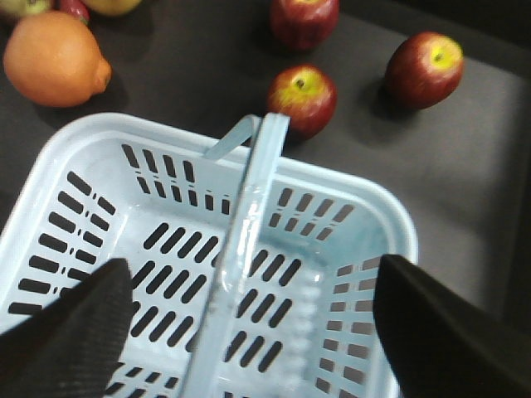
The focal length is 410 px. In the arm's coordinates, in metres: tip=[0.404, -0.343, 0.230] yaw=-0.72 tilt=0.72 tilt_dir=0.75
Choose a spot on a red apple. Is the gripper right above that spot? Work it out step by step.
Red apple: at (425, 66)
Spot straight below the gripper: (252, 292)
Gap right in the image ≈ 0.194 m
Gap up in the image ≈ 0.242 m
Image right, in the arm's axes = (cos(yaw), sin(yaw)) = (cos(-0.72), sin(-0.72)) = (0.752, -0.659)
Image up, in the arm's axes = (-sin(yaw), cos(yaw)) = (0.659, 0.752)
Move = gap right × image right + gap up × image up = 0.194 × (0.752, -0.659) + 0.242 × (0.659, 0.752) = (0.305, 0.054) m
New position = tip + move = (0.404, -0.343) + (0.305, 0.054) = (0.709, -0.289) m
Length of the move = √(0.305² + 0.054²) = 0.310 m
Lined up (within 0.02 m)? 0.310 ≥ 0.02, so no
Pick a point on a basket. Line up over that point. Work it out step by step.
Basket: at (120, 186)
Spot straight below the gripper: (252, 292)
Gap right in the image ≈ -0.099 m
Gap up in the image ≈ 0.107 m
Image right, in the arm's axes = (cos(yaw), sin(yaw)) = (cos(-0.72), sin(-0.72)) = (0.752, -0.659)
Image up, in the arm's axes = (-sin(yaw), cos(yaw)) = (0.659, 0.752)
Move = gap right × image right + gap up × image up = -0.099 × (0.752, -0.659) + 0.107 × (0.659, 0.752) = (-0.004, 0.146) m
New position = tip + move = (0.404, -0.343) + (-0.004, 0.146) = (0.400, -0.197) m
Length of the move = √((-0.004)² + 0.146²) = 0.146 m
Lined up already (within 0.02 m)? 0.146 ≥ 0.02, so no
